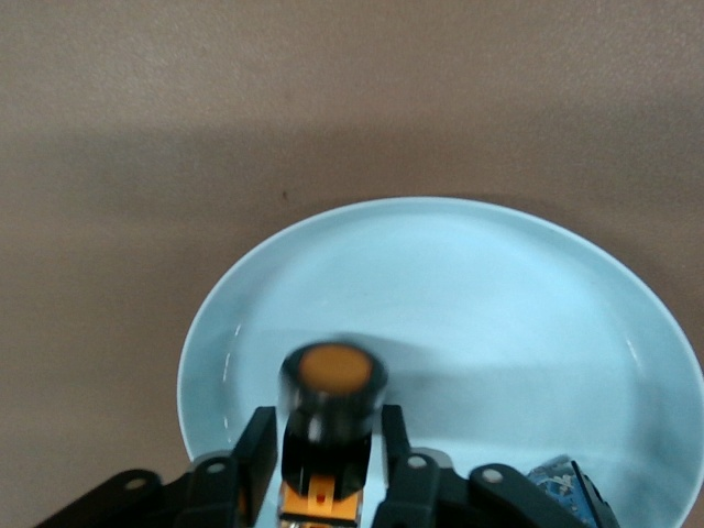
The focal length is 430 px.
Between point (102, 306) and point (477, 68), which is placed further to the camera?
point (102, 306)

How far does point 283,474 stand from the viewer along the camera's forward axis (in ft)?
0.464

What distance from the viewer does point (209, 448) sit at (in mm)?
175

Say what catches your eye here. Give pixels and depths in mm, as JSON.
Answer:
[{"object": "orange cap", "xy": [333, 387], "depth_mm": 139}]

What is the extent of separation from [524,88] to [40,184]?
176mm

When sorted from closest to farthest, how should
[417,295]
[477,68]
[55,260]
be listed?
[477,68]
[417,295]
[55,260]

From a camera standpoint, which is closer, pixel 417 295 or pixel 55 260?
pixel 417 295

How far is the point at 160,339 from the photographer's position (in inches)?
7.01

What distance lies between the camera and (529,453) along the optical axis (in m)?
0.164

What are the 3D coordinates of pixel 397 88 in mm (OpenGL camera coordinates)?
(13, 55, -130)

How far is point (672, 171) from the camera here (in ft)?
0.410

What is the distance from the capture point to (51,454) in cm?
21.5

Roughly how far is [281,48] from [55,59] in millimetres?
81

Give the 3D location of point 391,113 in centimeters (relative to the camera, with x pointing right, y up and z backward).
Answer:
(1.1, 4.8, -13.3)

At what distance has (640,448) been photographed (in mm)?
151

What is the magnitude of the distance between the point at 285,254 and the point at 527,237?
0.077 m

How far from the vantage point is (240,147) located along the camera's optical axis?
145 mm
